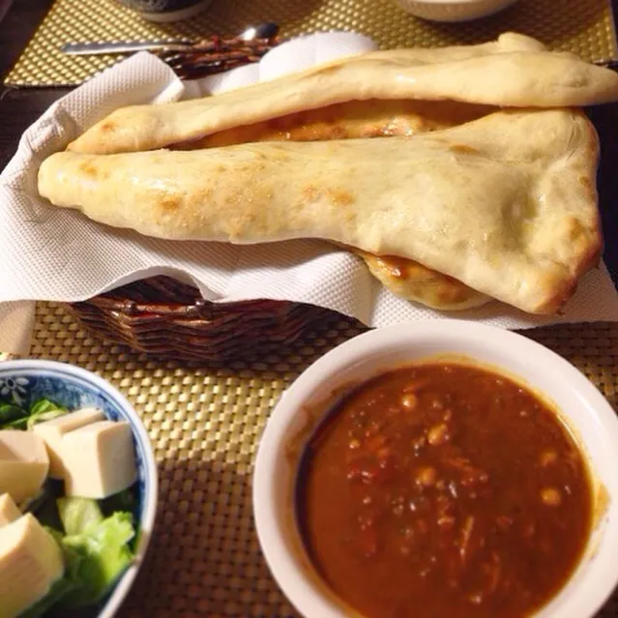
**Determine the length of the naan bread at (391, 206).
A. 27 cm
B. 13 cm**
A

**What's the depth to the naan bread at (391, 206)?
A. 58 cm
B. 105 cm**
A

**Of the metal spoon and the green lettuce leaf at (97, 559), which sits deeper in the scene?
A. the green lettuce leaf
B. the metal spoon**
B

**Estimate depth: the wicker basket.
A. 18 cm
B. 59 cm
C. 33 cm
D. 108 cm**
B

